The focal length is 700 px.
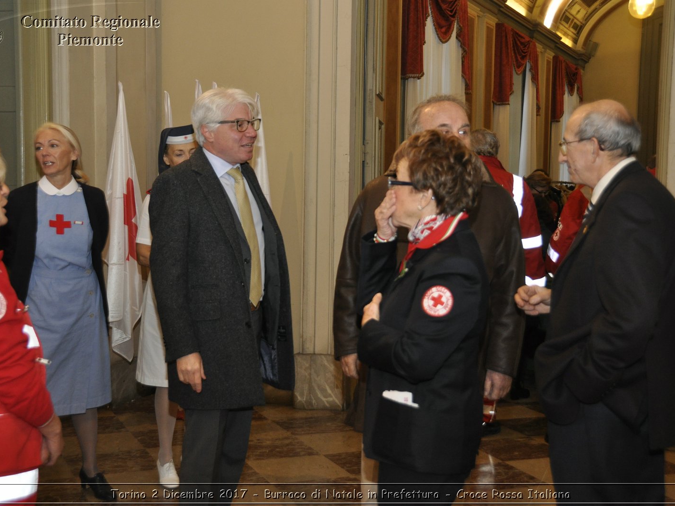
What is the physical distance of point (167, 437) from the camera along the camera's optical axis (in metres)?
3.38

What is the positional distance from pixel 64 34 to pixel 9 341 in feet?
11.4

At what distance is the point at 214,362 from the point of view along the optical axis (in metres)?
2.39

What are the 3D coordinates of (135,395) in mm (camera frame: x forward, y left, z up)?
(4949, 1432, -1011)

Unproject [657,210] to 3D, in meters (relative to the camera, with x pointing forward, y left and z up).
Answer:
(1.89, -0.87, 0.11)

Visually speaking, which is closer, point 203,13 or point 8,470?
point 8,470

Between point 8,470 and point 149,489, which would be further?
point 149,489

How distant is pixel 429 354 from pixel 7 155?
374 centimetres

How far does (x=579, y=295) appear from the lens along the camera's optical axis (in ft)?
6.53

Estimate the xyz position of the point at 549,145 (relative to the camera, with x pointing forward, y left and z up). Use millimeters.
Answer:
(13815, -4207, 2132)

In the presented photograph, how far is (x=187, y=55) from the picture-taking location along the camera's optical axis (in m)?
4.94

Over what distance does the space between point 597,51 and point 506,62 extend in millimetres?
4878

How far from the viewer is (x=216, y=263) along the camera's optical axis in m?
2.40

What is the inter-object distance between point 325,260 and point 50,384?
199 centimetres

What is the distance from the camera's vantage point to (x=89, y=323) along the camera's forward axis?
335 cm

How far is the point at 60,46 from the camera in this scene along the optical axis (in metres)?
4.51

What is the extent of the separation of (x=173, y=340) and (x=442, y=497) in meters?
1.02

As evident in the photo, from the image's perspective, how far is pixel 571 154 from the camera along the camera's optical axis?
6.95 feet

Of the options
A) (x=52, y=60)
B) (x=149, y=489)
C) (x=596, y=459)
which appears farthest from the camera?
(x=52, y=60)

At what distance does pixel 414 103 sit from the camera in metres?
7.86

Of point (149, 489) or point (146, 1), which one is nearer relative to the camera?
point (149, 489)

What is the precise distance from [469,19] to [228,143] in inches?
329

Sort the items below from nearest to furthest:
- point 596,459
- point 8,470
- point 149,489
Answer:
point 8,470 < point 596,459 < point 149,489
